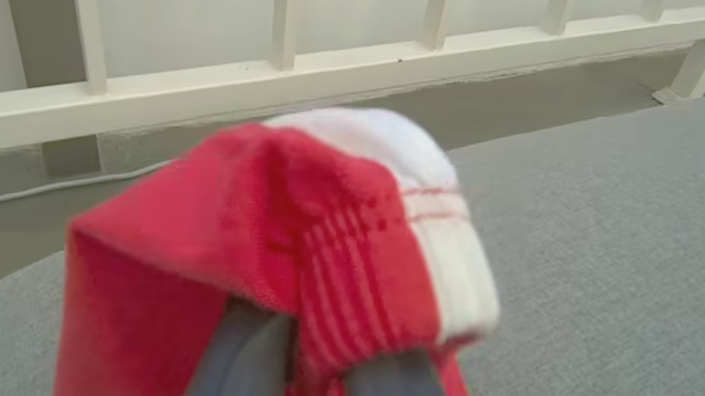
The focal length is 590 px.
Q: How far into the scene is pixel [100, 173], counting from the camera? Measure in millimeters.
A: Around 633mm
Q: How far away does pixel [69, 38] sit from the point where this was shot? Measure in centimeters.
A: Around 66.8cm
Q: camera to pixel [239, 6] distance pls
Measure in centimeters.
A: Around 78.1cm
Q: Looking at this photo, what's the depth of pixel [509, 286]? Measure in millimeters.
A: Around 241mm
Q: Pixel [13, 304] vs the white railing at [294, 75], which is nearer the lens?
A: Pixel [13, 304]
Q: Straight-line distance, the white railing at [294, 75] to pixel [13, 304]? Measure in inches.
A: Around 17.7in
